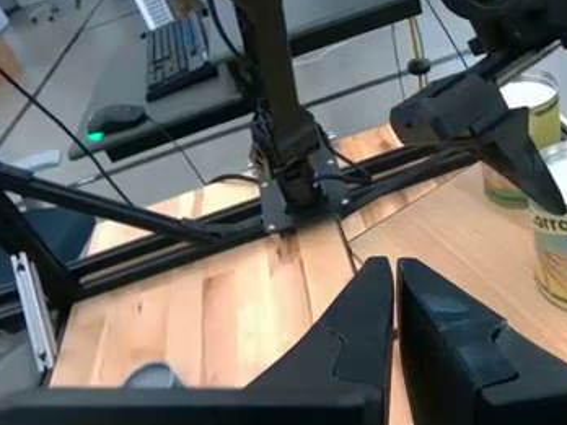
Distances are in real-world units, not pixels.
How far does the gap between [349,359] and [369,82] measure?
9.240 ft

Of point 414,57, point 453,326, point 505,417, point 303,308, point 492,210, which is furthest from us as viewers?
point 414,57

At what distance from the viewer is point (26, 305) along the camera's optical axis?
72.1cm

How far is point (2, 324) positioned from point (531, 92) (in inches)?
29.64

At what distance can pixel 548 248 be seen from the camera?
32.3 centimetres

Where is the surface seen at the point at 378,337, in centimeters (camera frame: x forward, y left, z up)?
(7.0, -1.3, -1.7)

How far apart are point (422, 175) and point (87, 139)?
64.2cm

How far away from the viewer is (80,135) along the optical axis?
104.3 cm

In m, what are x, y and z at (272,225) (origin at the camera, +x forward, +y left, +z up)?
(0.735, 0.012, -0.017)

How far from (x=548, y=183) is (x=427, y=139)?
0.076 metres

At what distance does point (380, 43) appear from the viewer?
3.087m

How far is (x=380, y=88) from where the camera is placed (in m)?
2.672

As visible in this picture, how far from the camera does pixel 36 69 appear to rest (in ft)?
14.766

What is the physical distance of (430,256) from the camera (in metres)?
0.424

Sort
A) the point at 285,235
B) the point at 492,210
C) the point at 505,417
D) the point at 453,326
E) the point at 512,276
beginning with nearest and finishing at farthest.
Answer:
1. the point at 505,417
2. the point at 453,326
3. the point at 512,276
4. the point at 492,210
5. the point at 285,235

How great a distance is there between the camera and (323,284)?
654 millimetres

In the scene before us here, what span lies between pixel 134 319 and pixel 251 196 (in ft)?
0.817

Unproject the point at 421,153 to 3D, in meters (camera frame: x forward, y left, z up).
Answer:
(0.765, -0.206, 0.087)

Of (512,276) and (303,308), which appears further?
(303,308)

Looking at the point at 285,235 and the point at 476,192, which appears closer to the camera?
the point at 476,192

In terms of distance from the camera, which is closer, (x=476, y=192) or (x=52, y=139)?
(x=476, y=192)

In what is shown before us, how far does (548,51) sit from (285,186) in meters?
0.495

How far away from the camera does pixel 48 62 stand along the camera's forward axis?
4520 mm
